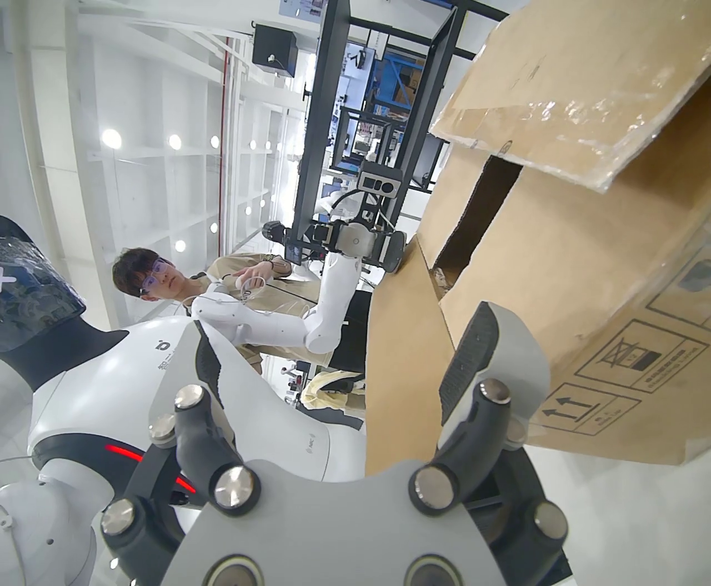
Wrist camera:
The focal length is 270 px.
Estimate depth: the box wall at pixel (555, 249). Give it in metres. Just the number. 0.128
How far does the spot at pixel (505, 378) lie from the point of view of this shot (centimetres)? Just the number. 7.5
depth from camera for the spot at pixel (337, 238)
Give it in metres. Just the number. 0.409
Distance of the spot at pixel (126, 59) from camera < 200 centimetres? No
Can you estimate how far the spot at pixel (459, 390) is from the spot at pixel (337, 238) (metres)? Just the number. 0.350
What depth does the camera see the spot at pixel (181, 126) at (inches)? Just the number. 160.6
